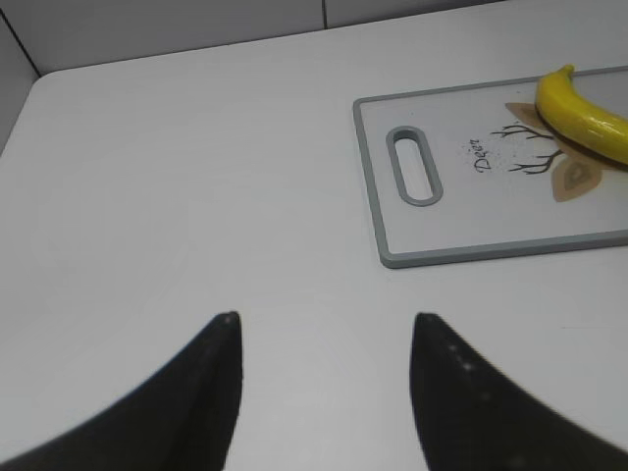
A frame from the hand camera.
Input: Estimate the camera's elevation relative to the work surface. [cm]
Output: It's 33.9 centimetres up.
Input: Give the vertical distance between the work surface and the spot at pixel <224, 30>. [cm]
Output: It's 1.8 centimetres up.
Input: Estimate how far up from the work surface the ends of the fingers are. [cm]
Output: I'd estimate 22.6 centimetres.
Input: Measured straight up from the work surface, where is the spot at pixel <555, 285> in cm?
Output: Its height is 0.0 centimetres.
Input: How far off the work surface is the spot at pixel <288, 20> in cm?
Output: It's 1.7 centimetres up.
